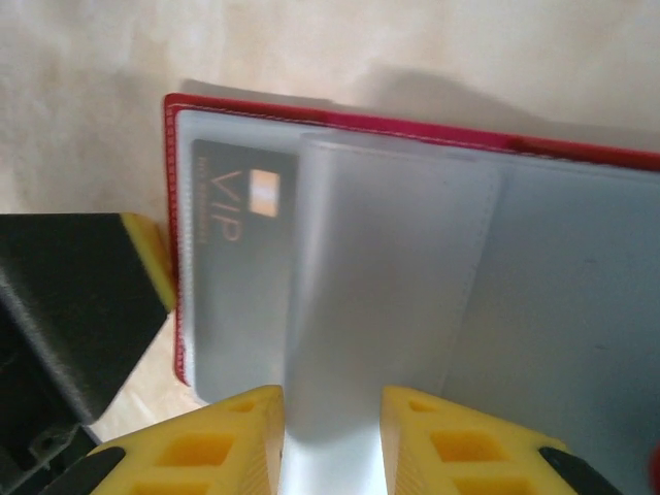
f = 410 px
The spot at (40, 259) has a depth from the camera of 9.9 cm.
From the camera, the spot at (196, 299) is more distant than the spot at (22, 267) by 3.3 cm.
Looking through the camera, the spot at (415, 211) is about 8.2 cm away.
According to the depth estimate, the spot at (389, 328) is 9.1 cm from the camera.
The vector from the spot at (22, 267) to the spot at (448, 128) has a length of 10.3 cm.
